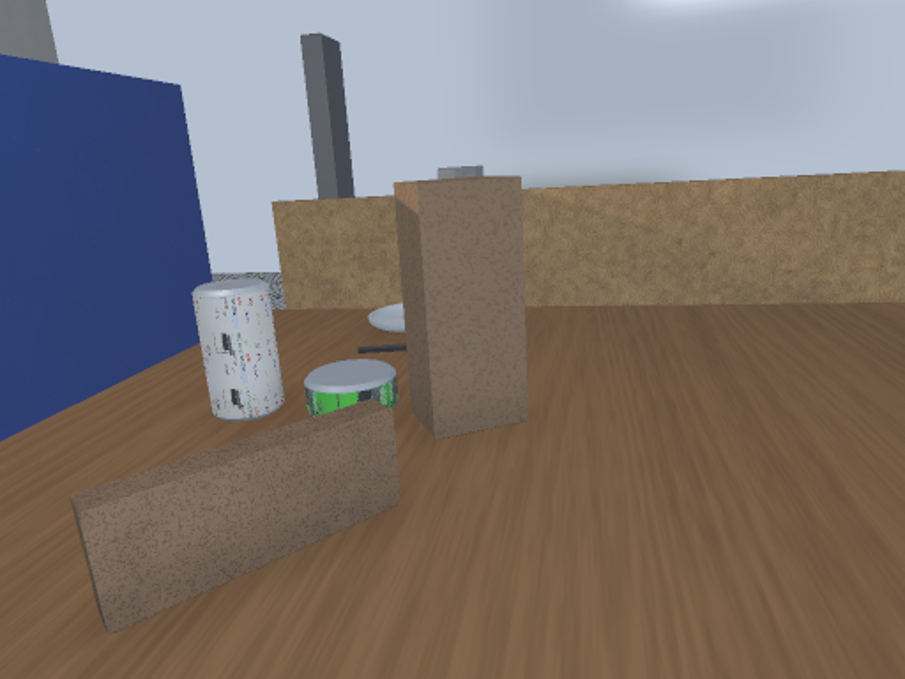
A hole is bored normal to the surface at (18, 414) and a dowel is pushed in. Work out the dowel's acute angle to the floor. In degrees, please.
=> 0°
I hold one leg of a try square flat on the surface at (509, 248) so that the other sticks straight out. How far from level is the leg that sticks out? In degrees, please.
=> 0°
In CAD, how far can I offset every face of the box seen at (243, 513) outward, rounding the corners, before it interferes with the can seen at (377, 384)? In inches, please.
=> 4.9 inches
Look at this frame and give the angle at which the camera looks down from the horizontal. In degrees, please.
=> 16°
